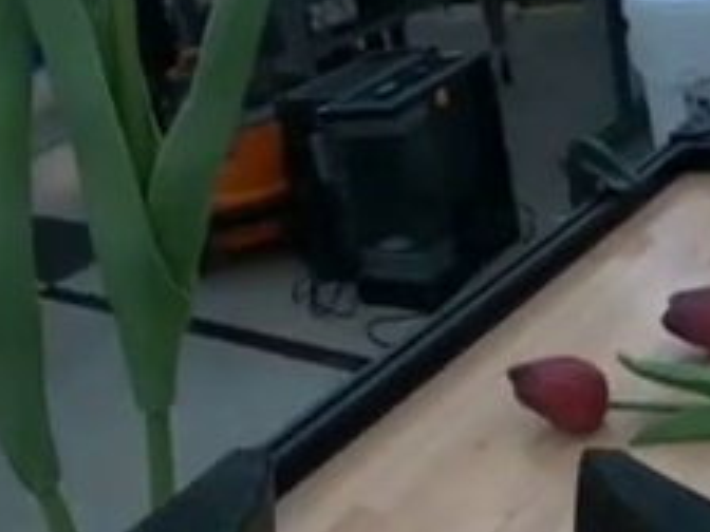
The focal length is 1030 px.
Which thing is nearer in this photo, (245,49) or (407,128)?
(245,49)

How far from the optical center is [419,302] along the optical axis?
8.443 ft

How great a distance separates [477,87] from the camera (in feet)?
8.657

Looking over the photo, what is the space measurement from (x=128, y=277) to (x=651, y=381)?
39.2cm

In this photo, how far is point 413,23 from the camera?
3840 mm

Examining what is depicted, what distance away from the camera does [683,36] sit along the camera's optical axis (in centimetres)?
240.6

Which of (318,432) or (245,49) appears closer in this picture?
(245,49)

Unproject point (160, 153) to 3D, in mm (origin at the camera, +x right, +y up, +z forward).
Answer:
(-32, 18, 171)

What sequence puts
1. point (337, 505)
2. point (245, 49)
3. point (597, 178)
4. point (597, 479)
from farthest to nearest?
point (597, 178), point (337, 505), point (245, 49), point (597, 479)

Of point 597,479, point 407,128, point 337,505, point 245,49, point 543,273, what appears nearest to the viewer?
point 597,479

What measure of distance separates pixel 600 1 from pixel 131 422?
1967 mm

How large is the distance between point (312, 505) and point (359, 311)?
211.0 cm

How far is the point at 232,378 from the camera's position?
2410 millimetres

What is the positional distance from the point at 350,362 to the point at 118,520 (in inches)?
25.64

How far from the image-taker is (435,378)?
569 millimetres

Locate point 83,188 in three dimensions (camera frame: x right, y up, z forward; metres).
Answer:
(-0.045, 0.013, 0.173)

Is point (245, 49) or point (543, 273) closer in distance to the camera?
point (245, 49)

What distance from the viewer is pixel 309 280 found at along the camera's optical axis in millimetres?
2865

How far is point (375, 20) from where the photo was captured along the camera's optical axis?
12.408 feet

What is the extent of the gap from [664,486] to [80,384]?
2.608 m

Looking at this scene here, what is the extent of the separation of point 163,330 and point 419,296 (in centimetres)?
240.6

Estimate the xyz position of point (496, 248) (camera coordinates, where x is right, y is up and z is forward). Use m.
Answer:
(0.371, 0.042, 2.725)

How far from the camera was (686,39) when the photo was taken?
94.49 inches
